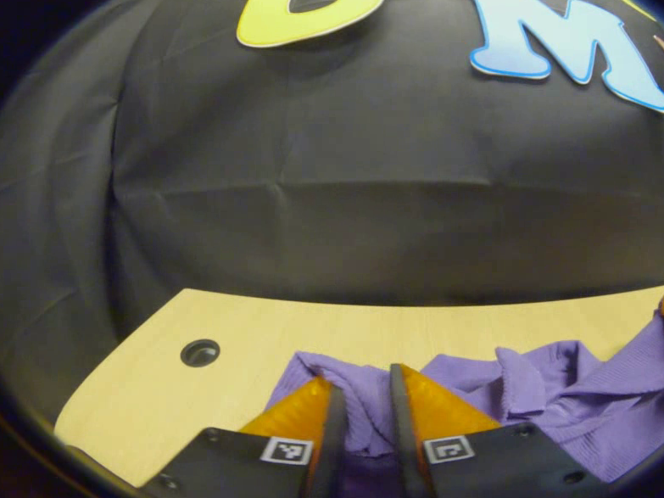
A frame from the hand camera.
Given 68 cm, is the surface at (x=599, y=235) nearer the camera than that? Reply YES or NO.
Answer:
YES
How far back from the lens is the surface at (x=181, y=406)?
Answer:
21.8 cm
How much is the distance from the surface at (x=473, y=221) to the surface at (x=363, y=154)?
Answer:
19.4 cm
Tell me which of the surface at (x=473, y=221) and the surface at (x=218, y=189) sits nearer to the lens.
Answer:
the surface at (x=473, y=221)
Which of the surface at (x=196, y=121) and the surface at (x=363, y=154) is the camera farther from?
Answer:
the surface at (x=196, y=121)
Depth of the surface at (x=265, y=259) from the viewer?
Answer:
49.9 cm
Give the 3D distance separating the surface at (x=196, y=121) and the surface at (x=599, y=235).
Answer:
77.6 cm
